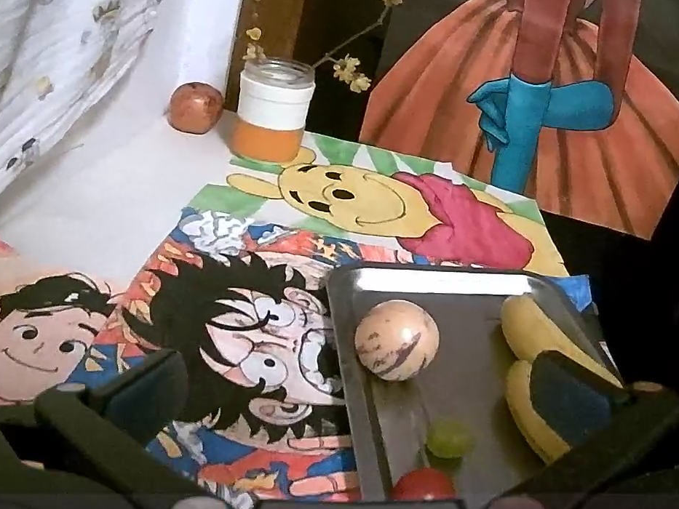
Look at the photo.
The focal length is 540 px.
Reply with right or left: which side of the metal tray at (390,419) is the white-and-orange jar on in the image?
left

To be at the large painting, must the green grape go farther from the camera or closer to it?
farther

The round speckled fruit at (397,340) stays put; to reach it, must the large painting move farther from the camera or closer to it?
closer

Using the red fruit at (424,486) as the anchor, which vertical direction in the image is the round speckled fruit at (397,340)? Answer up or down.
up

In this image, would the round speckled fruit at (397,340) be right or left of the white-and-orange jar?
right

